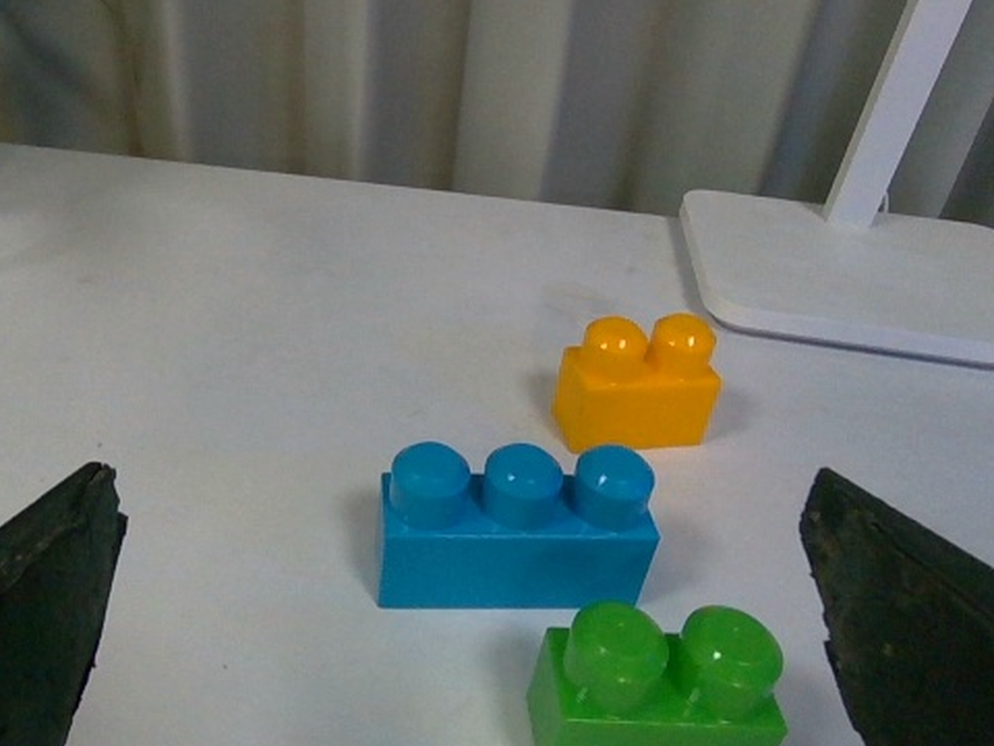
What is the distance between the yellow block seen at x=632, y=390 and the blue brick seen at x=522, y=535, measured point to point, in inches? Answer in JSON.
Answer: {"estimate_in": 4.2}
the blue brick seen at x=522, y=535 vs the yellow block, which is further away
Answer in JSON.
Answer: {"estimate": "yellow block"}
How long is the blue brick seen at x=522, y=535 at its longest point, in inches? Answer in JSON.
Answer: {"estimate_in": 3.7}
